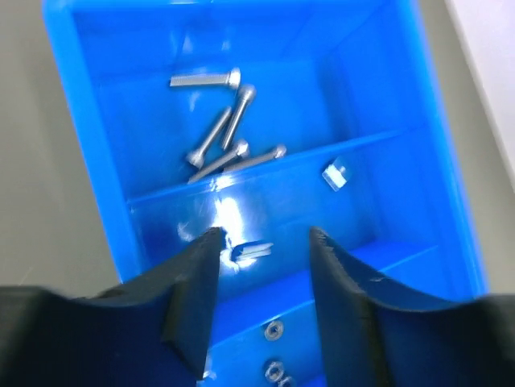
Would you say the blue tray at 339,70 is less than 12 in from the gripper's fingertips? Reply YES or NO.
YES
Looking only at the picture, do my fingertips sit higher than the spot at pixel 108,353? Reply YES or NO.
YES.
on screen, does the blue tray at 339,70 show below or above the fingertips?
In the image, the blue tray at 339,70 is above the fingertips.
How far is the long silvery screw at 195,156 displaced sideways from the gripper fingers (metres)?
In the left-right direction, the long silvery screw at 195,156 is displaced from the claw by 0.05 m left.
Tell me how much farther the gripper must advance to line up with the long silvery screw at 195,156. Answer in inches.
The remaining forward travel before the fingers are even with the long silvery screw at 195,156 is 3 in.
